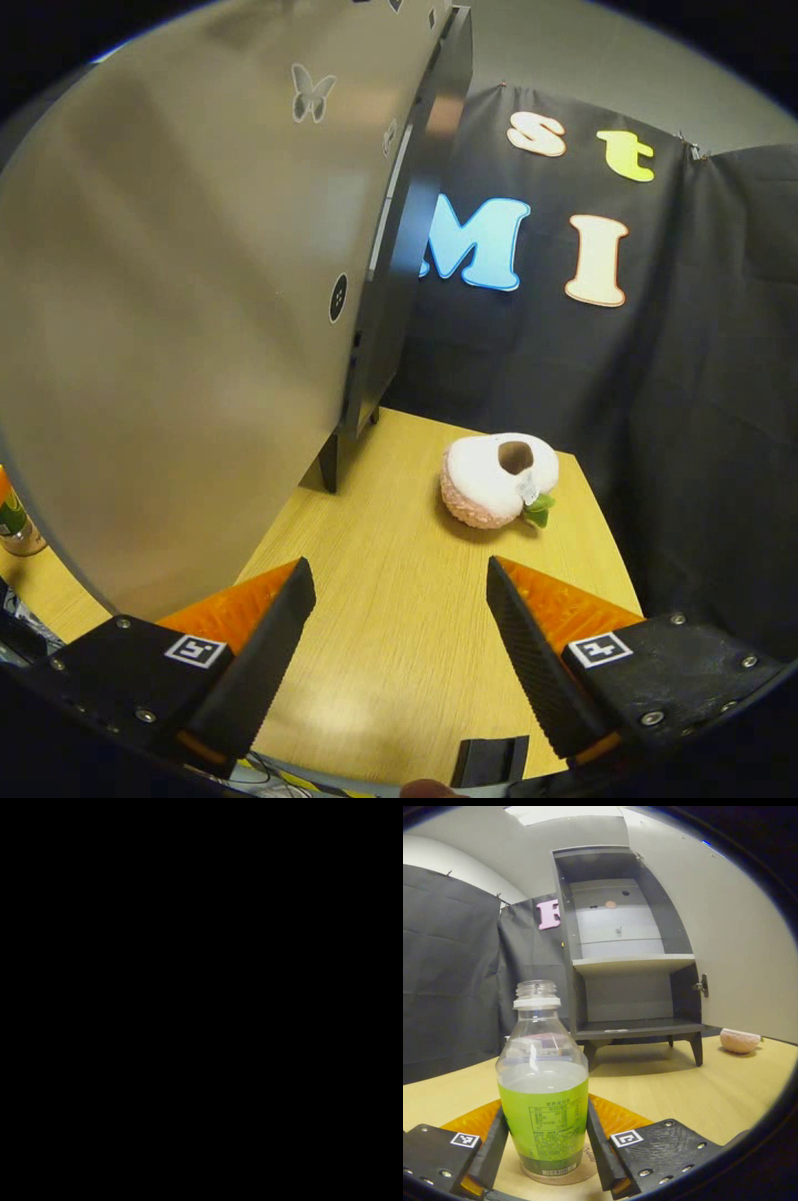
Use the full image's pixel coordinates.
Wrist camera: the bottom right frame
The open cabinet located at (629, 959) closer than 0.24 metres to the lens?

No.

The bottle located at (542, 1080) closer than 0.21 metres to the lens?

Yes.

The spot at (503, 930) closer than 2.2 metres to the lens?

Yes.

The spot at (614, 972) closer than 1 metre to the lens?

Yes.

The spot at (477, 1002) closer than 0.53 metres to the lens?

No.

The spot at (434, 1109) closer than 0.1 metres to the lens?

No.

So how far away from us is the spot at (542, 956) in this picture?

1.025 metres.

